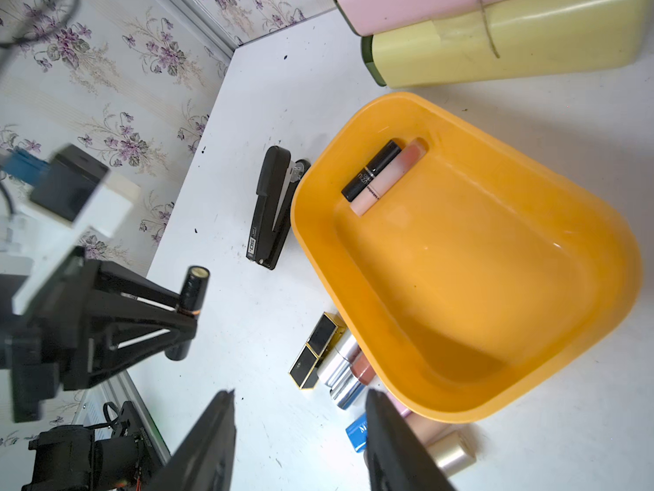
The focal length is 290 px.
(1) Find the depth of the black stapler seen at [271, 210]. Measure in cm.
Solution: 38.1
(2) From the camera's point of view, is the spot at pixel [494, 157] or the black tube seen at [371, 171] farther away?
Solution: black tube seen at [371, 171]
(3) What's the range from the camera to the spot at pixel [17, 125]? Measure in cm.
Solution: 46.6
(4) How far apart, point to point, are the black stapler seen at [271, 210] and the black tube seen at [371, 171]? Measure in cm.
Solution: 13.8
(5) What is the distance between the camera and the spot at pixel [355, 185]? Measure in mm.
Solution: 332
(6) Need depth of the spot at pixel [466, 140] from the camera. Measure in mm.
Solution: 246
